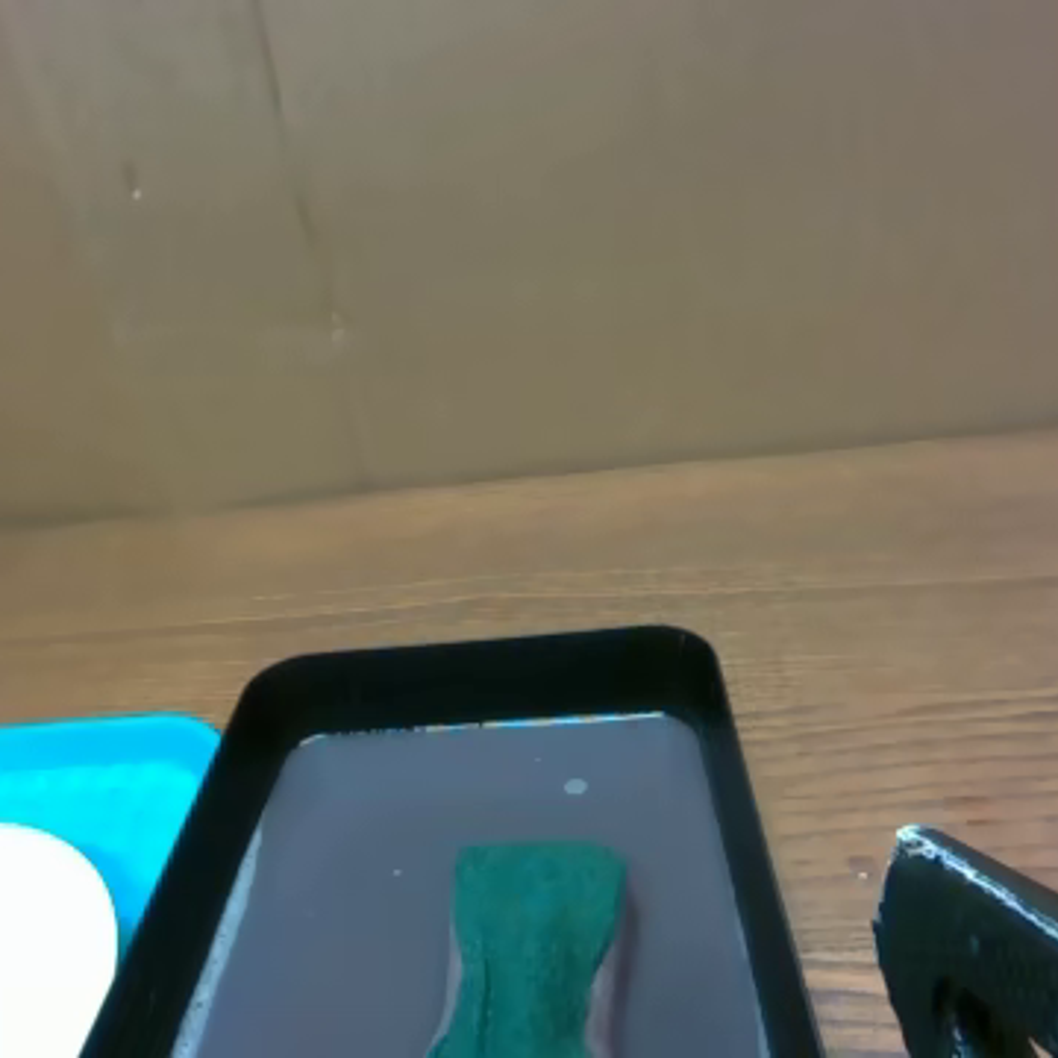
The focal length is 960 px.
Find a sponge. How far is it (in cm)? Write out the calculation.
Location: (533, 927)
Endpoints: (454, 942), (608, 964)
Apparent size = sqrt((608 - 454)^2 + (964 - 942)^2) = 156 px
Real size: about 4.4 cm
Depth = focal length * real size / apparent size = 960 * 4.4 / 156 = 27.1 cm
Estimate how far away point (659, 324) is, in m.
0.58
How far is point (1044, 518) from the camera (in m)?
0.48
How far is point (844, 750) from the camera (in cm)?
35.8
